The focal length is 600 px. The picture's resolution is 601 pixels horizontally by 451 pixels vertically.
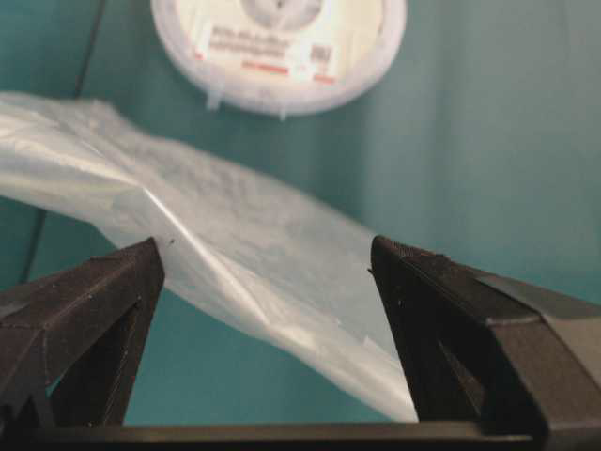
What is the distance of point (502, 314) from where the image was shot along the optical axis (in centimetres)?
8.9

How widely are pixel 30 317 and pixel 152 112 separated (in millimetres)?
286

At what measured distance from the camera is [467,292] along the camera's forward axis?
0.101m

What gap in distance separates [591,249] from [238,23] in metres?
0.257

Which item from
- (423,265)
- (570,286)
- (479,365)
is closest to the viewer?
(479,365)

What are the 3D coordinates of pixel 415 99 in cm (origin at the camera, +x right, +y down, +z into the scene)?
(8.1, -7.8, 38.2)

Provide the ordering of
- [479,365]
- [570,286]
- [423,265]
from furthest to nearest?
[570,286] → [423,265] → [479,365]

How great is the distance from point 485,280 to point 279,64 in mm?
290

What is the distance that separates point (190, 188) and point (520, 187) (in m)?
0.199

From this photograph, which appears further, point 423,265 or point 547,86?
point 547,86

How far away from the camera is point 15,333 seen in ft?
0.266

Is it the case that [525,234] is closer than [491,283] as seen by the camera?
No

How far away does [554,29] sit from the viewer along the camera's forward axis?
416 millimetres

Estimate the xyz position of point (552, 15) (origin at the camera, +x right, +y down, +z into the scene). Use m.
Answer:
(0.186, -0.146, 0.421)

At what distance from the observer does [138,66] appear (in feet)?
1.214

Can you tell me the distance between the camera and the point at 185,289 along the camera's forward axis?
0.317m

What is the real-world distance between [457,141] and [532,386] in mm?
317

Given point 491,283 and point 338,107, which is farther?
point 338,107

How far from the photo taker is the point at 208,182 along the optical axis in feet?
1.116

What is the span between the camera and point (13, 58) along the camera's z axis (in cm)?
36.5

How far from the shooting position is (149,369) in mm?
300

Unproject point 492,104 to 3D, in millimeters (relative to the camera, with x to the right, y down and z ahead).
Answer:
(131, -76, 386)

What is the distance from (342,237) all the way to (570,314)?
9.81 inches
